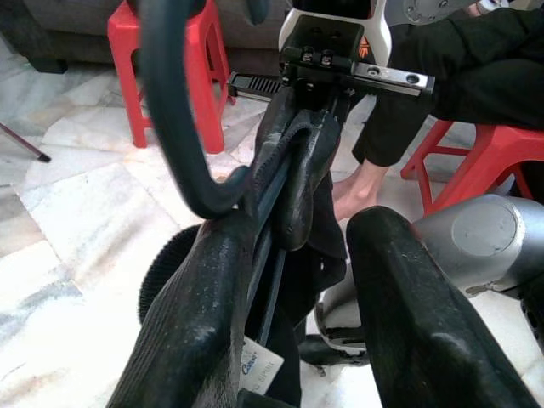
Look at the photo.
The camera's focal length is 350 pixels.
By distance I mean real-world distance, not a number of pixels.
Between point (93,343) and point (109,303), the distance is 0.102 metres.
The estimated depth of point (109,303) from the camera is 0.906 metres.
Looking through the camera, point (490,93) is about 0.703 metres away.
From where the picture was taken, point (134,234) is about 1.034 metres away.
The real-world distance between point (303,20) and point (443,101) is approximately 0.686 metres.
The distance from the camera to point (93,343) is 0.846 metres.
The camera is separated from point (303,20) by 0.177 metres.
